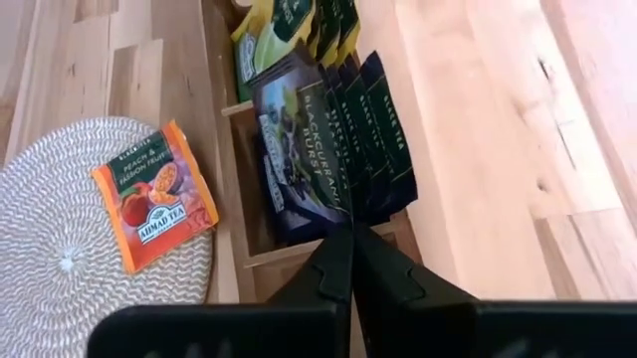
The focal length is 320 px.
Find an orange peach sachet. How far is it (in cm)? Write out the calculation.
Location: (160, 204)
Edges: (112, 221), (198, 170)
Size in pixels = sqrt((198 - 112)**2 + (221 - 170)**2) = 100 px
Actual size ~ 6.6 cm
Distance = focal length * actual size / size in pixels = 320 * 6.6 / 100 = 21.1 cm
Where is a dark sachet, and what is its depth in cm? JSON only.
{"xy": [403, 195], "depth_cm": 11.9}
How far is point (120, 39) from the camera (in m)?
0.262
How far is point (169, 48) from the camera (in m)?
0.249
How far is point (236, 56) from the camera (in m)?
0.191
